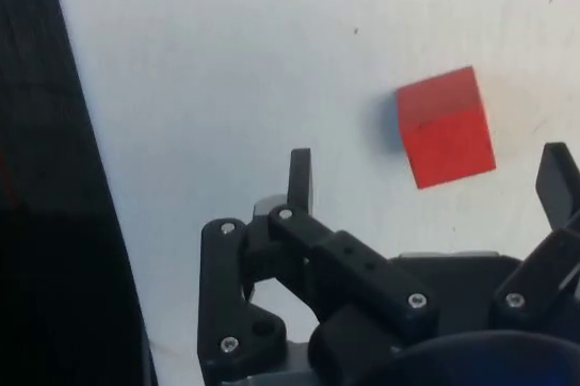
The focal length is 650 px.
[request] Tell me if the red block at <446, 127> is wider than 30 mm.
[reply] yes
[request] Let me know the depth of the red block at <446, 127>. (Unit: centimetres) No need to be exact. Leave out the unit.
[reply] 38
